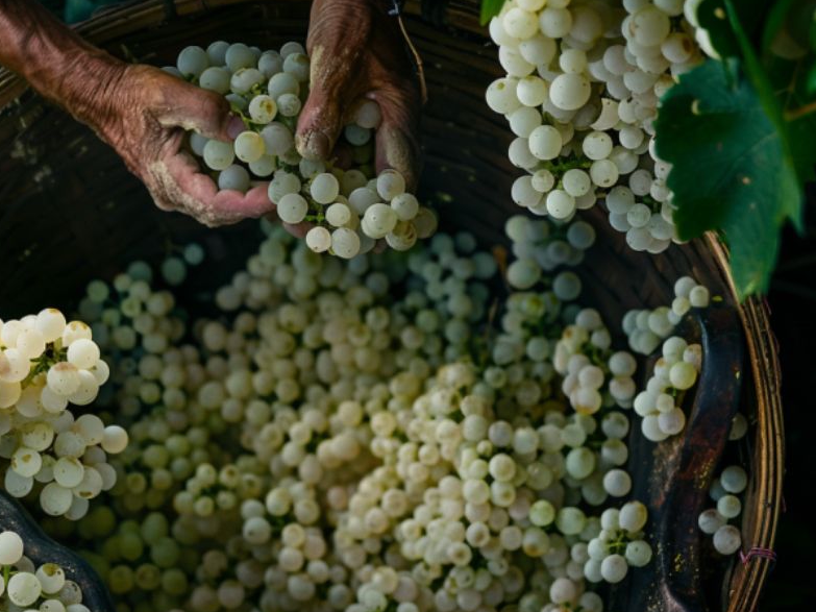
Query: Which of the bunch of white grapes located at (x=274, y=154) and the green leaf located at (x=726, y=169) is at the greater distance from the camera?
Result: The bunch of white grapes.
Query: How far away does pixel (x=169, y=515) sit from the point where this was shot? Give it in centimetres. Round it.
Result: It's 123 centimetres away.
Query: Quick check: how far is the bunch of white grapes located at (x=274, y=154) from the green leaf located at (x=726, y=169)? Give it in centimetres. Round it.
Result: That's roughly 27 centimetres.
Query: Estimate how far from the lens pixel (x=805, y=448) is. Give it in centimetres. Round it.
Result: Depth: 132 centimetres.
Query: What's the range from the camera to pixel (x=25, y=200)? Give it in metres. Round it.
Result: 1.19 metres, roughly.
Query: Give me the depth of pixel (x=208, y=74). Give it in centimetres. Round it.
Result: Approximately 103 centimetres.
